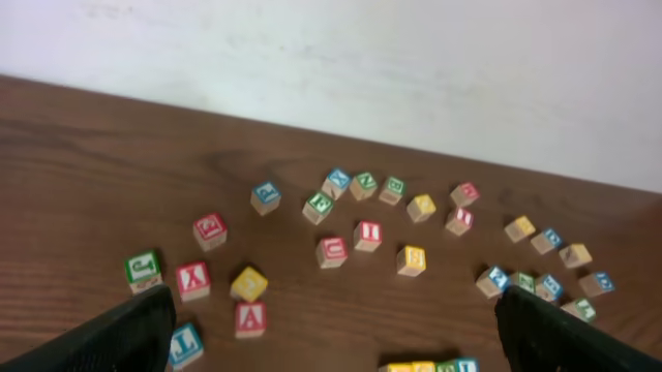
[request] Say how far the tool tip is from the yellow cube located at [249, 284].
[reply] The yellow cube located at [249, 284] is 311 mm away.
